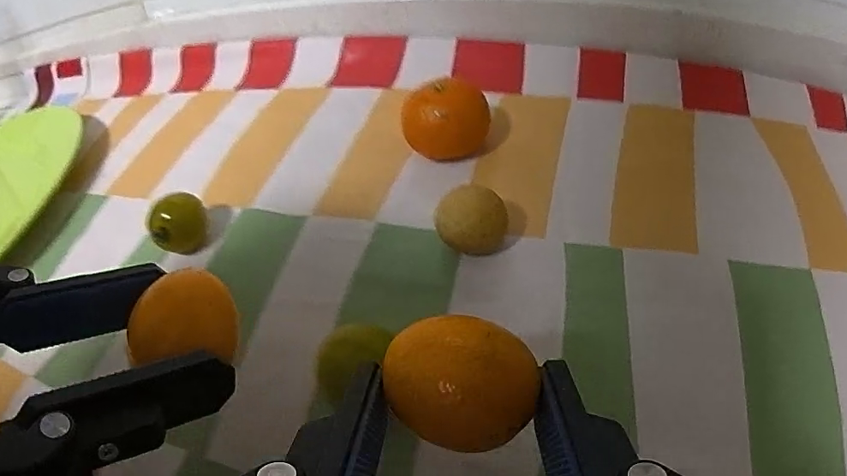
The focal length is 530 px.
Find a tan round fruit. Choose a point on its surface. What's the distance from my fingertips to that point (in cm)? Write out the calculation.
Where the fingertips would meet: at (464, 380), depth ~ 12.9 cm
Tan round fruit: at (472, 219), depth ~ 19.6 cm
Ahead = object depth - fingertip depth = 19.6 - 12.9 = 6.7 cm
Right of the fingertips ~ 0.3 cm
Down from the fingertips ~ -4.2 cm
Total distance = sqrt(ahead**2 + right**2 + down**2) = sqrt(6.7**2 + 0.3**2 + (-4.2)**2) = 7.9 cm
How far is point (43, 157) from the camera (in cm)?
27.7
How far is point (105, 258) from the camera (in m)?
0.22
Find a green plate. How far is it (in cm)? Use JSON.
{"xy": [25, 159], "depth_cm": 28.9}
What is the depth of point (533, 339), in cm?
17.9
